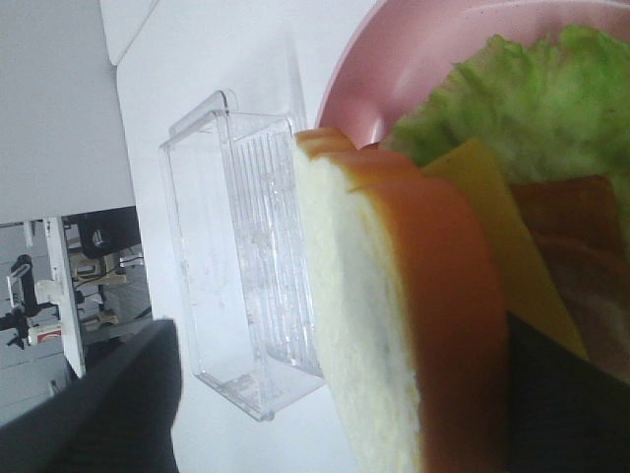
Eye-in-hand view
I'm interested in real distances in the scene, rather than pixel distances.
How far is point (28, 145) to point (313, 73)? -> 19.6 in.
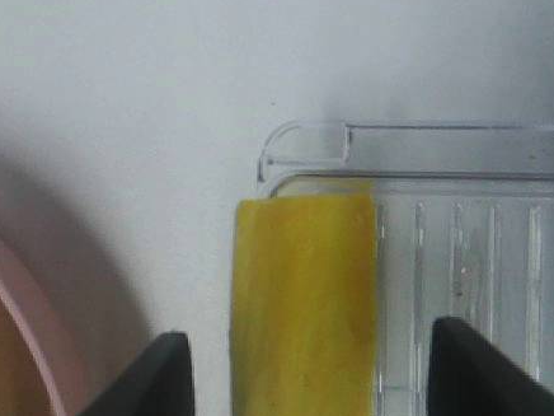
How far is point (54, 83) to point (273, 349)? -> 4.7 in.
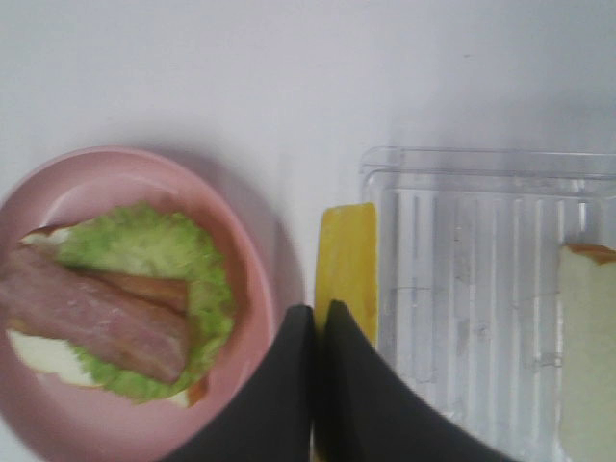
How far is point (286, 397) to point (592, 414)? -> 8.3 in.
